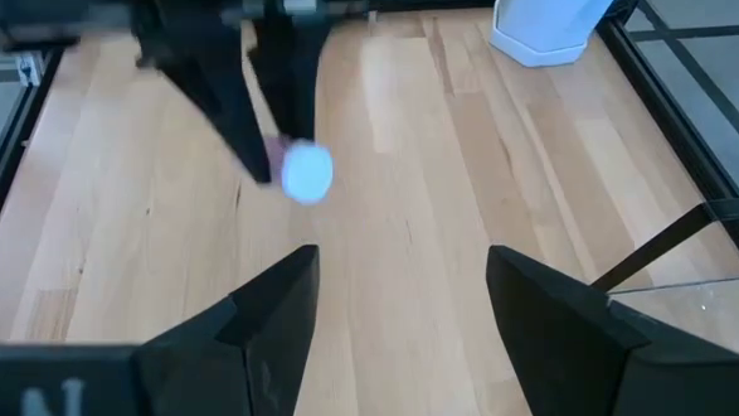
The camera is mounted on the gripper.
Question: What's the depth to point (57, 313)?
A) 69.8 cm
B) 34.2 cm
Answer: B

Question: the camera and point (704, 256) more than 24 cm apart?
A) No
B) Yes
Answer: B

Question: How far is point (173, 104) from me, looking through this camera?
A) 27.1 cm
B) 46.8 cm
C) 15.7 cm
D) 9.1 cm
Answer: B

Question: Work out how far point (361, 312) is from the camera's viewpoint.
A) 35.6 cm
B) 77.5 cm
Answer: A

